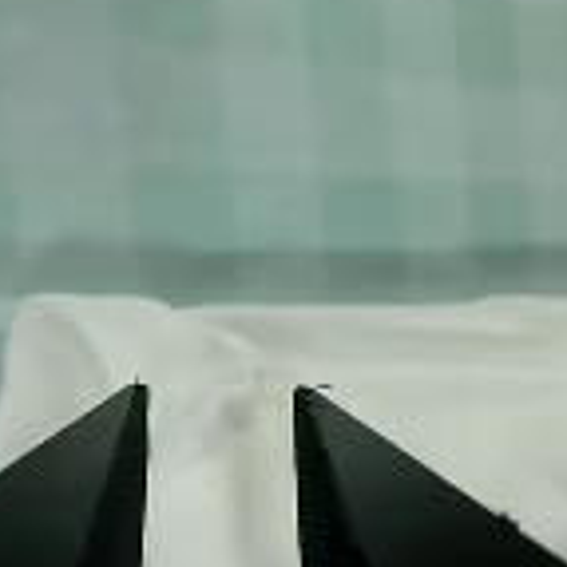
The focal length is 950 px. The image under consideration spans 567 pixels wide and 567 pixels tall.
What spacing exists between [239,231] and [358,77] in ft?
0.255

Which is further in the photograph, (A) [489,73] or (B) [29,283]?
(A) [489,73]

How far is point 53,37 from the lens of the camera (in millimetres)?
273

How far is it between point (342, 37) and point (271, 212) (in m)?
0.071

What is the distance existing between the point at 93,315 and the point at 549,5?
261 mm

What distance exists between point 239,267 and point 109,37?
0.083 meters

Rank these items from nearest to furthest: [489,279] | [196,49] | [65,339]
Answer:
[65,339]
[196,49]
[489,279]

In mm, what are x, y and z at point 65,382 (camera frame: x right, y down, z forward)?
(-56, 26, 245)

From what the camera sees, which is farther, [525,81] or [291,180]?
[525,81]

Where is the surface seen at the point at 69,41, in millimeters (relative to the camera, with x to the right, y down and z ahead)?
(-63, -71, 276)

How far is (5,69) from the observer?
26.4 centimetres

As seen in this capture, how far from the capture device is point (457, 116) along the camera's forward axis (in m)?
0.373

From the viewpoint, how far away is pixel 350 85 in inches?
13.39

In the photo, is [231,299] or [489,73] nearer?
[231,299]

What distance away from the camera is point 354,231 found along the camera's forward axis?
1.115 feet

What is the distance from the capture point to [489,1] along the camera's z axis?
0.388 m

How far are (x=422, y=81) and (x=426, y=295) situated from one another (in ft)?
0.266

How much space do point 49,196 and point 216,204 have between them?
0.057 m

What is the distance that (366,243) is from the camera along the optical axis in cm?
34.3

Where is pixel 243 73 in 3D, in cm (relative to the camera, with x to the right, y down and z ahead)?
(-1.3, -6.9, 31.2)

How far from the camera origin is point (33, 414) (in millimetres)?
244

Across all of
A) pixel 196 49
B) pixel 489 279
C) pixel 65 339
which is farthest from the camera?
pixel 489 279

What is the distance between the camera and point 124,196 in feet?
0.934
